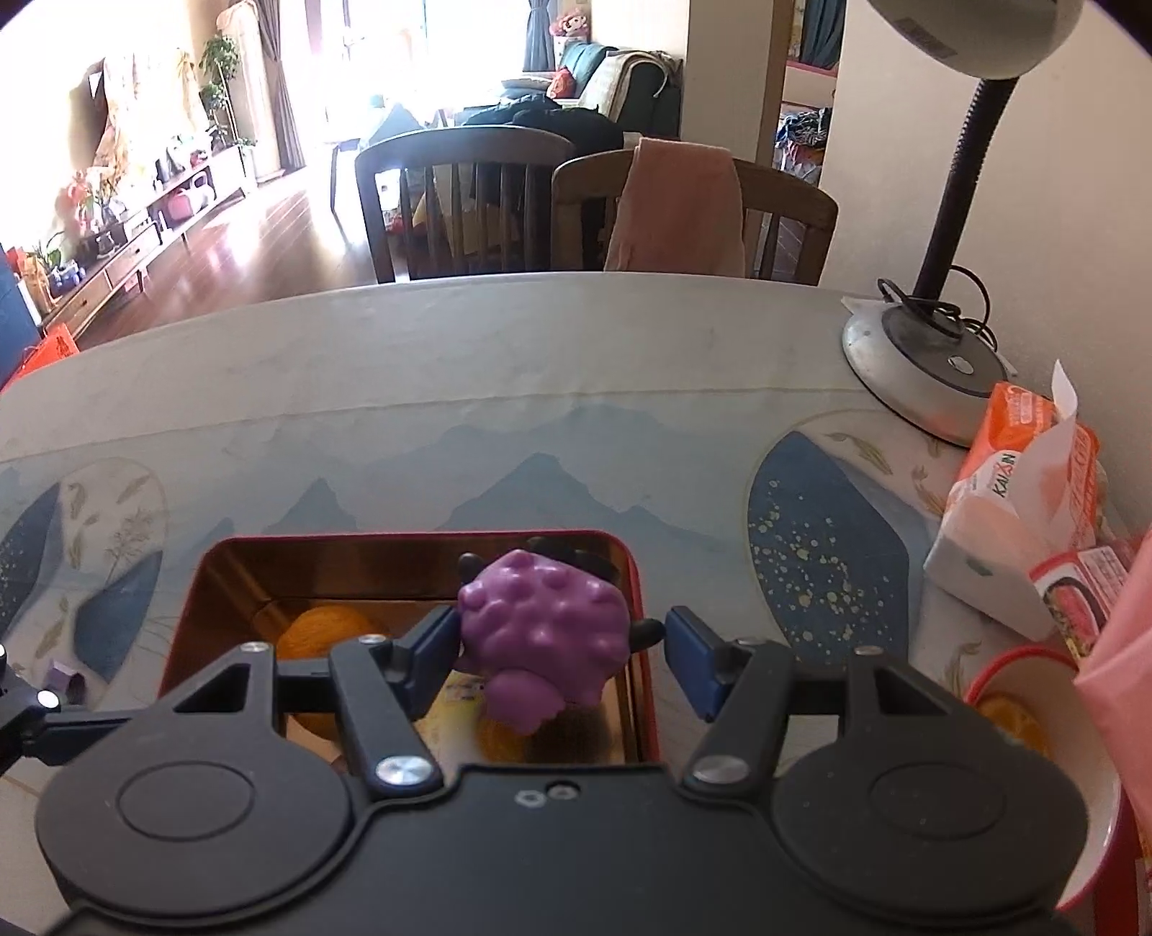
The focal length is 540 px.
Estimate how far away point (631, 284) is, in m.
0.446
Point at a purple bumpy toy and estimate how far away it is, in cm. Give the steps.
Position in the image: (541, 625)
Opposite edges: (493, 562), (589, 706)
Apparent size = sqrt((589 - 493)^2 + (706 - 562)^2) = 173 px
Actual size: about 4.3 cm
Depth = focal length * actual size / apparent size = 540 * 4.3 / 173 = 13.4 cm
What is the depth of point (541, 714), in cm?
11.8
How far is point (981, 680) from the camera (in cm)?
14.8
